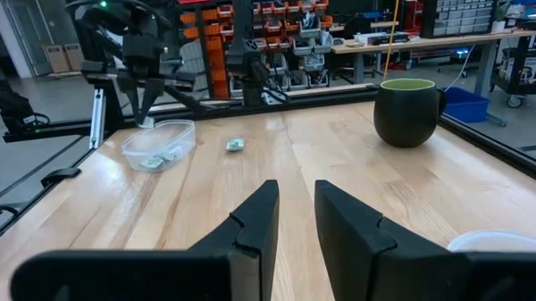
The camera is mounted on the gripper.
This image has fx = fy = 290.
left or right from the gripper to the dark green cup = right
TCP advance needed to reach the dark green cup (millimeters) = 354
